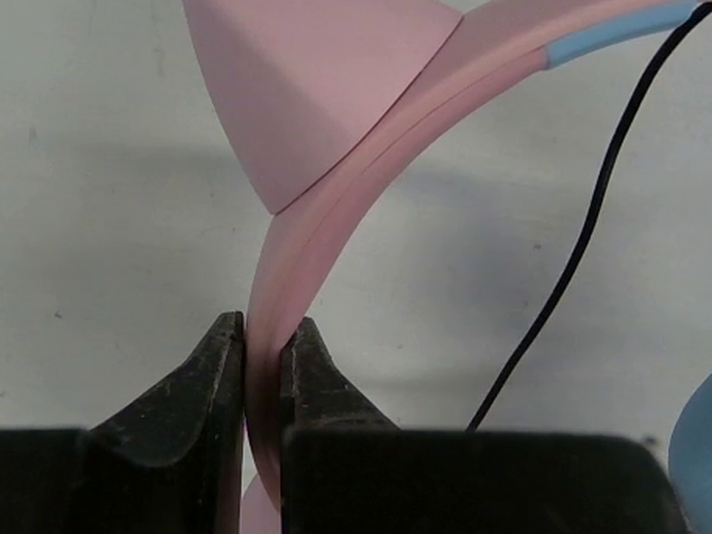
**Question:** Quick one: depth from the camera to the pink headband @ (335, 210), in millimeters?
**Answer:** 107 millimeters

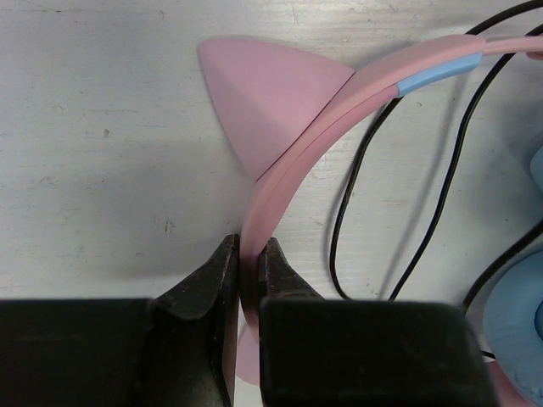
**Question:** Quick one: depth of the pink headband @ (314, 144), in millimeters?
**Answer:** 102 millimeters

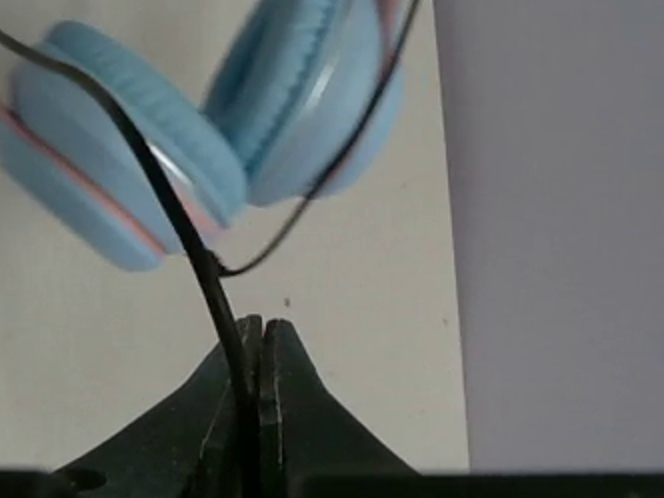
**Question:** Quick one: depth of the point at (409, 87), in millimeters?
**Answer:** 643 millimeters

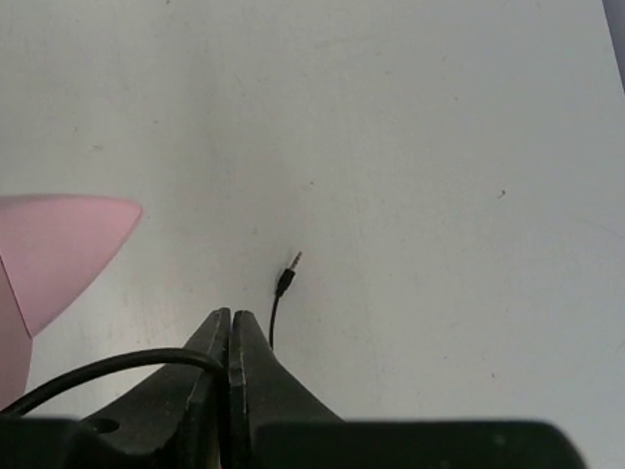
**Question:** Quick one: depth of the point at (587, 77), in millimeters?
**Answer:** 558 millimeters

